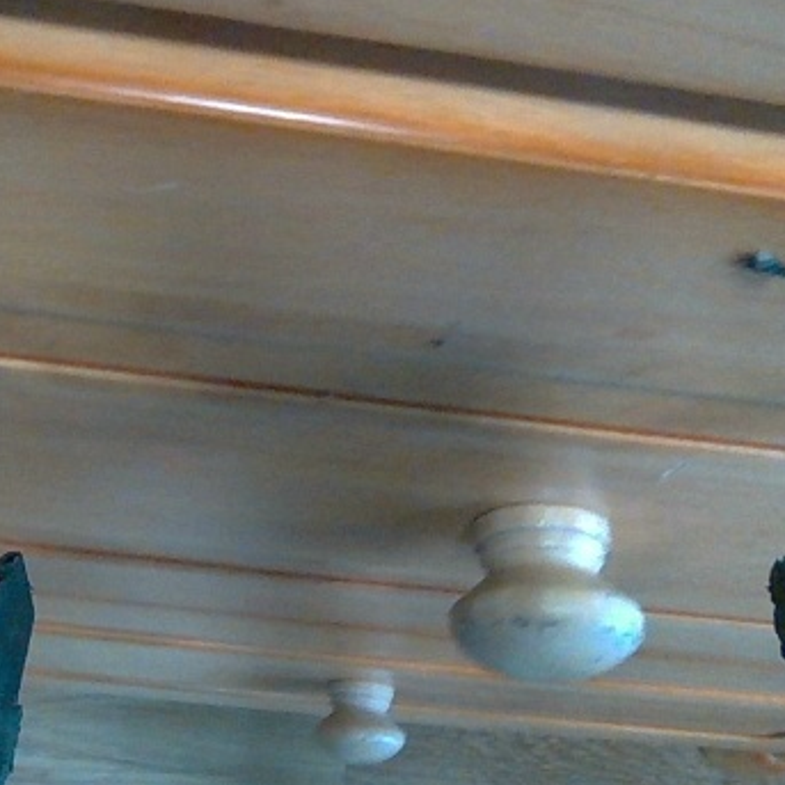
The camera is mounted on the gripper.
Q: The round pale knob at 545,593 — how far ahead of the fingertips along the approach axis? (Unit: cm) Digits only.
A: 0.7
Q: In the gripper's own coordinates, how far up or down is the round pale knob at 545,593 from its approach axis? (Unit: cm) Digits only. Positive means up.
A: -0.9
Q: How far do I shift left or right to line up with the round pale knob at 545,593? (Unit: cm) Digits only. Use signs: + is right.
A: 2.1
